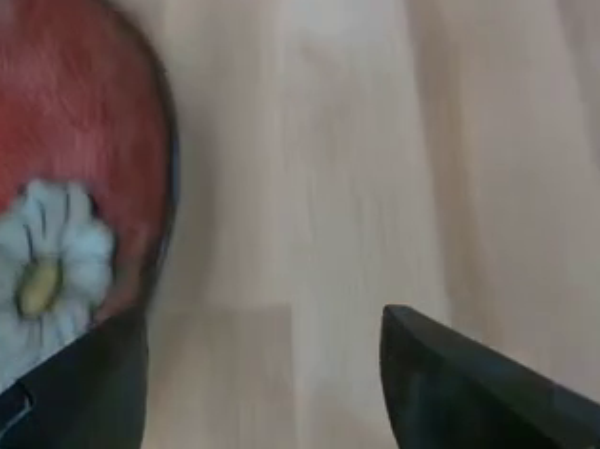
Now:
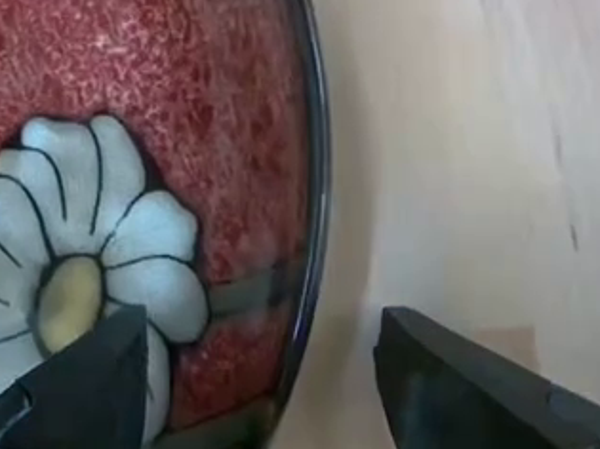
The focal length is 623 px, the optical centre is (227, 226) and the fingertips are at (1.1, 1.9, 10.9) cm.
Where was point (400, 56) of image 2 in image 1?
[241, 139]
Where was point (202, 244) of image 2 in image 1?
[116, 251]
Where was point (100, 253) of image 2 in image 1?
[60, 257]
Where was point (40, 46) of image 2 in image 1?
[44, 142]
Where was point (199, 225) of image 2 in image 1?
[116, 241]
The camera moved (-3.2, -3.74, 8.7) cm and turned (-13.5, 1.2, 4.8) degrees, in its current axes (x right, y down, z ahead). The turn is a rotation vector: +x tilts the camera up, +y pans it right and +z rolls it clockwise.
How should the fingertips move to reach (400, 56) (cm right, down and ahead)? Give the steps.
Same point in image 1: (241, 139)
Lens distortion: small
Without the rotation = (241, 139) rotated by (13.5, -1.2, -4.8) degrees = (214, -19)
Disparity in x = 214 - 400 = -186 px
Pixels from centre = 214 - 227 = -13 px
Depth = (focal length * move right - pixels from centre * move ahead) / disparity = (623 * (-3.2) - (-13) * 8.7) / (-186) = (-1993.6 - (-113.1)) / (-186) = -1880.5 / (-186) = 10.1 cm
Right of the camera = (x - centre x) * depth / focal length = (400 - 227) * 10.1 / 623 = 2.8 cm
Down from the camera = (y - centre y) * depth / focal length = (56 - 226) * 10.1 / 623 = -2.8 cm
From the fingertips = (right, down, depth) - fingertips = (2.8, -2.8, 10.1) - (1.1, 1.9, 10.9) = (1.7, -4.7, -0.8) cm
Would closing now pinch that exact spot? no
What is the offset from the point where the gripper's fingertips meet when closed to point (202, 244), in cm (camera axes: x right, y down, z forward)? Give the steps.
Same point in image 1: (116, 251)
Lens distortion: small
Without the rotation = (116, 251) rotated by (13.5, -1.2, -4.8) degrees = (97, 113)
Disparity in y = 113 - 244 = -131 px
Pixels from centre = 113 - 226 = -113 px
Depth = (focal length * move down - pixels from centre * move ahead) / disparity = (623 * (-3.74) - (-113) * 8.7) / (-131) = (-2330.02 - (-983.1)) / (-131) = -1346.92 / (-131) = 10.3 cm
Right of the camera = (x - centre x) * depth / focal length = (202 - 227) * 10.3 / 623 = -0.4 cm
Down from the camera = (y - centre y) * depth / focal length = (244 - 226) * 10.3 / 623 = 0.3 cm
From the fingertips = (right, down, depth) - fingertips = (-0.4, 0.3, 10.3) - (1.1, 1.9, 10.9) = (-1.5, -1.6, -0.6) cm
Would closing now pinch that exact spot? maybe
